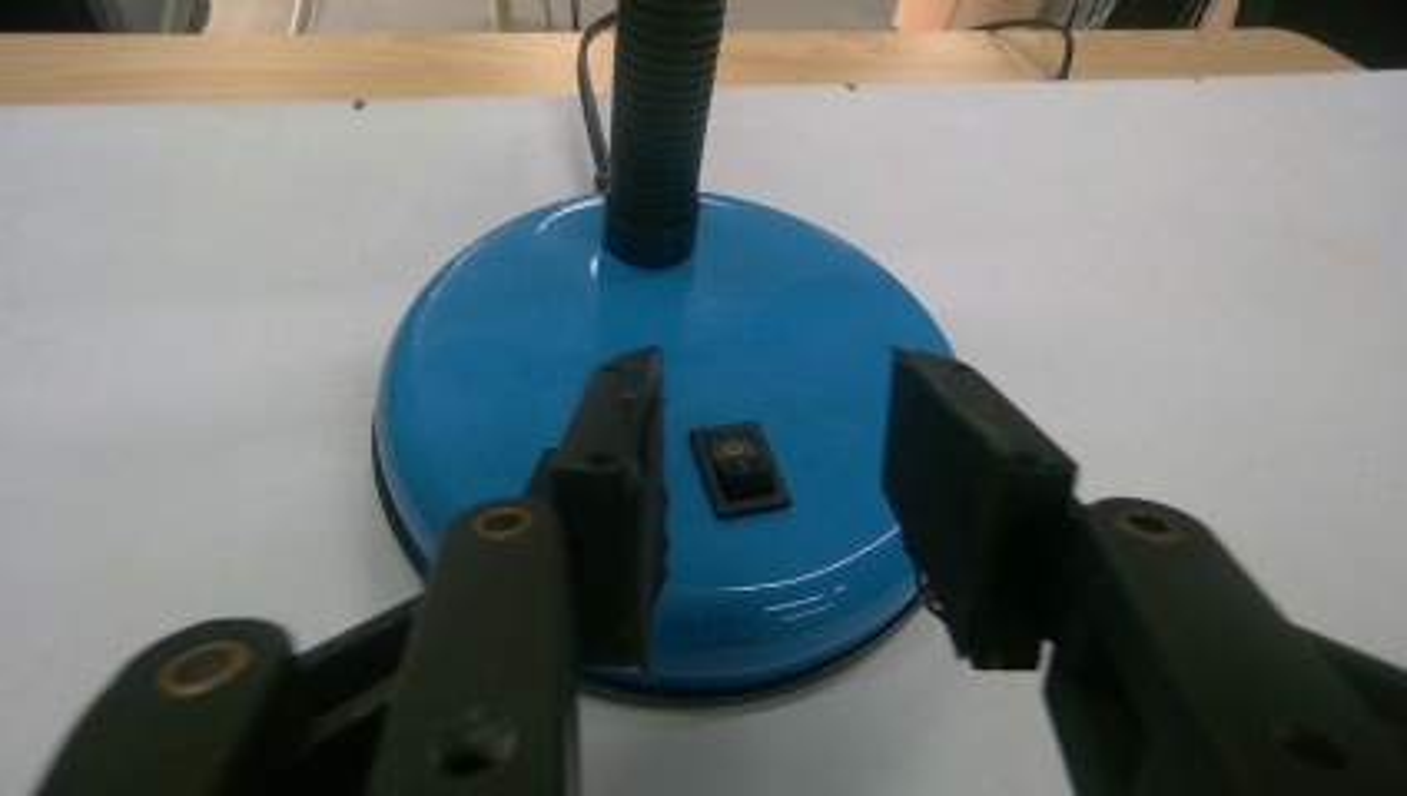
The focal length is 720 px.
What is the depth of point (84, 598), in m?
0.14
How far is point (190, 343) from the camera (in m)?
0.18
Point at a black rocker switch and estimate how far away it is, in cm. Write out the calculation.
Position in the image: (744, 482)
Edge pixels: (705, 480), (771, 458)
Size in the image = √((771 − 705)² + (480 − 458)²) = 70 px
Physical size ≈ 1.4 cm
Depth = focal length × physical size ÷ size in the image = 720 × 1.4 ÷ 70 = 14.4 cm
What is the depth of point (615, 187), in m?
0.17
